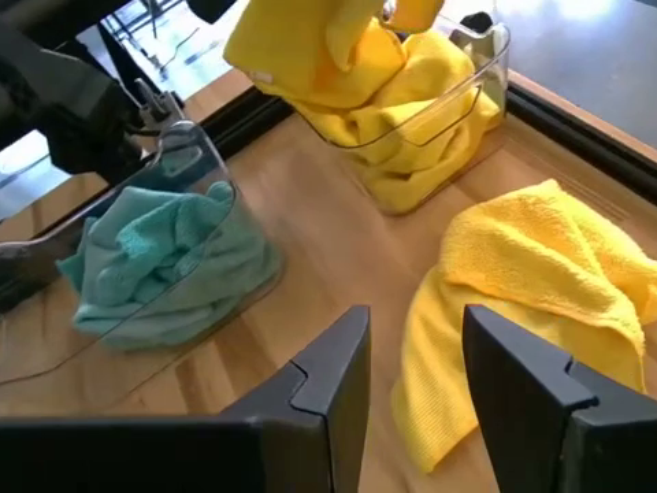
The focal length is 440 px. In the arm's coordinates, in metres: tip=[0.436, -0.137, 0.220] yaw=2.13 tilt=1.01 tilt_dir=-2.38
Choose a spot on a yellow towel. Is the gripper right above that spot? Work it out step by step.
Yellow towel: pixel (541, 262)
Going straight down, the gripper lands at: (508, 470)
Offset right in the picture ≈ 0.047 m
Offset up in the picture ≈ 0.129 m
Picture right, in the arm's axes = (cos(yaw), sin(yaw)) = (cos(2.13), sin(2.13)) = (-0.531, 0.848)
Picture up, in the arm's axes = (-sin(yaw), cos(yaw)) = (-0.848, -0.531)
Move = offset right × picture right + offset up × picture up = 0.047 × (-0.531, 0.848) + 0.129 × (-0.848, -0.531) = (-0.134, -0.029) m
Target = tip + move = (0.436, -0.137) + (-0.134, -0.029) = (0.302, -0.166) m
Length of the move = √((-0.134)² + (-0.029)²) = 0.137 m
Lined up (within 0.02 m)? 0.137 ≥ 0.02, so no
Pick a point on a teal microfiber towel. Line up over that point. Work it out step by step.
Teal microfiber towel: pixel (175, 258)
Going straight down, the gripper lands at: (508, 470)
Offset right in the picture ≈ -0.241 m
Offset up in the picture ≈ 0.160 m
Picture right, in the arm's axes = (cos(yaw), sin(yaw)) = (cos(2.13), sin(2.13)) = (-0.531, 0.848)
Picture up, in the arm's axes = (-sin(yaw), cos(yaw)) = (-0.848, -0.531)
Move = offset right × picture right + offset up × picture up = -0.241 × (-0.531, 0.848) + 0.160 × (-0.848, -0.531) = (-0.008, -0.289) m
Target = tip + move = (0.436, -0.137) + (-0.008, -0.289) = (0.428, -0.426) m
Length of the move = √((-0.008)² + (-0.289)²) = 0.289 m
Already lined up (within 0.02 m)? 0.289 ≥ 0.02, so no
